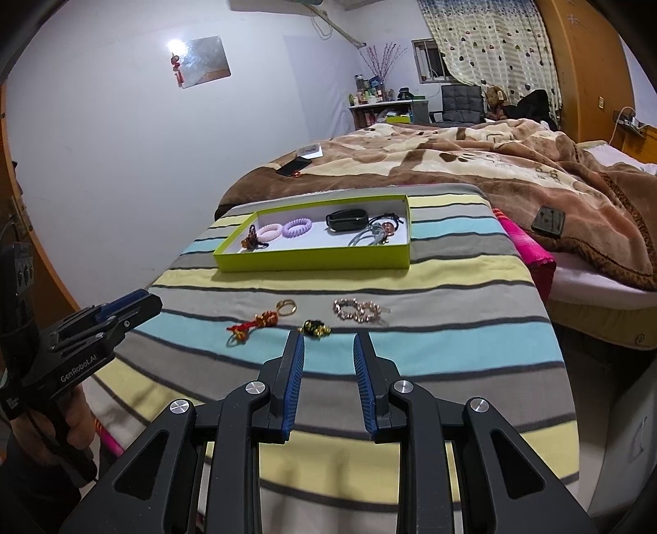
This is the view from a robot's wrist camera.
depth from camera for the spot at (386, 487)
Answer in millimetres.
113 millimetres

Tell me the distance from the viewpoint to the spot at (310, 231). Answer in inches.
15.8 inches

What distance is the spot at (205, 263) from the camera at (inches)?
16.0 inches

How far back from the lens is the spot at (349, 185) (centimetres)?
69.2 centimetres

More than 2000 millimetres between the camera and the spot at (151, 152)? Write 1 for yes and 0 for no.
0

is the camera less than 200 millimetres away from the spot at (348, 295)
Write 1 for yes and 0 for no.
0

